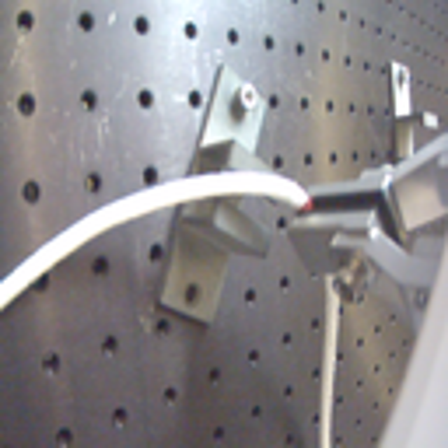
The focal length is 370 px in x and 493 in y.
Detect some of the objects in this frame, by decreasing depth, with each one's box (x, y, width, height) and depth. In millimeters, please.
gray metal bracket: [388, 60, 50, 101]; 256 mm
gray metal bracket: [161, 66, 109, 256]; 149 mm

